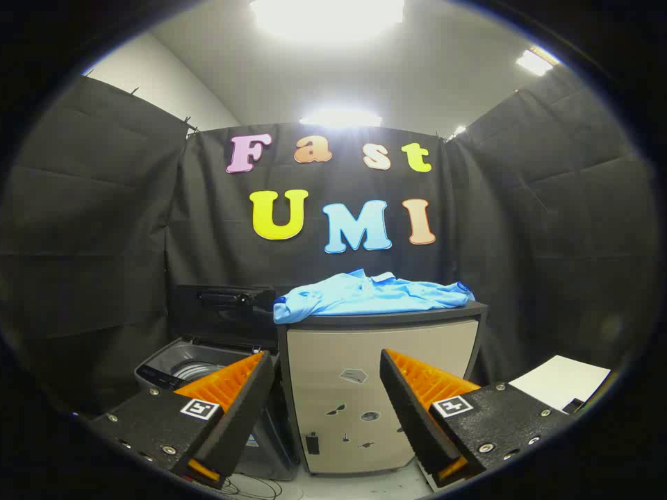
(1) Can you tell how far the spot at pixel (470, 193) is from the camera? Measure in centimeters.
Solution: 110.5 cm.
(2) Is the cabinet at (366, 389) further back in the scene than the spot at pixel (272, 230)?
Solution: No.
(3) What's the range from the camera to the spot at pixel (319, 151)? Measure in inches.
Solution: 49.9 in.
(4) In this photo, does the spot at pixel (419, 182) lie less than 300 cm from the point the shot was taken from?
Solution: Yes.
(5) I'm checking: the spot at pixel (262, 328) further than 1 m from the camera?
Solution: No.
